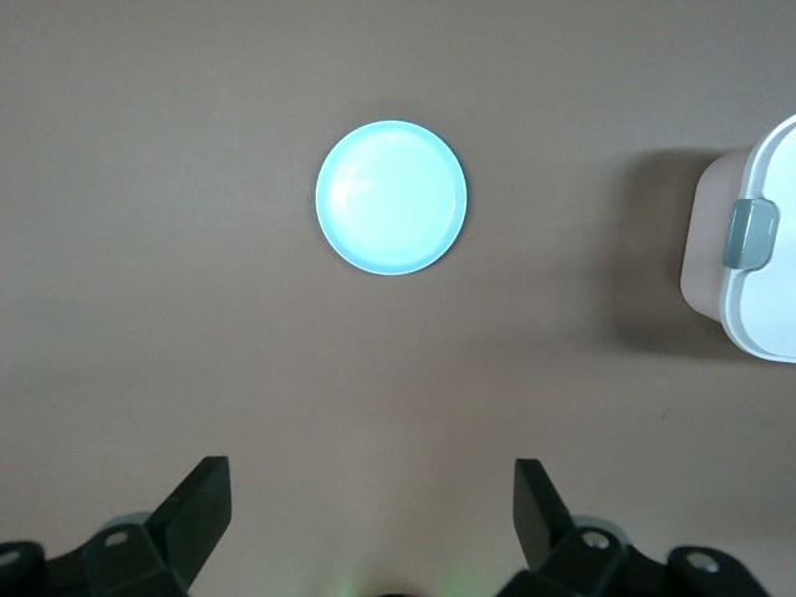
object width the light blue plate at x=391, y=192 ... 7.2 in
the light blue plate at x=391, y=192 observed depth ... 23.5 in
